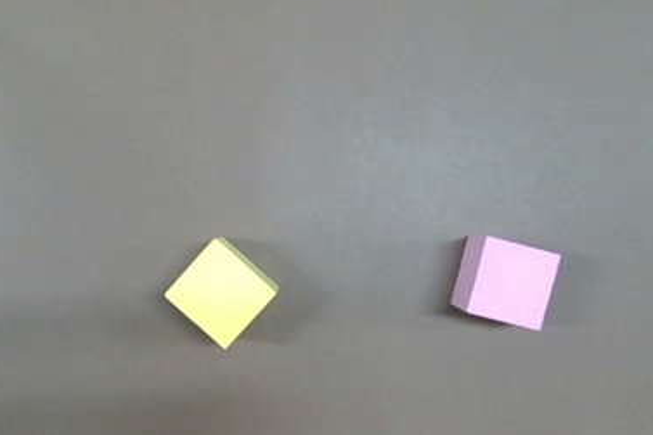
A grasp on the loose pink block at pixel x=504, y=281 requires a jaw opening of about 77 mm.
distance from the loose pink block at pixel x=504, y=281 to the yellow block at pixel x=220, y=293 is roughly 216 mm
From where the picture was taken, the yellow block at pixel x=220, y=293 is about 513 mm away.
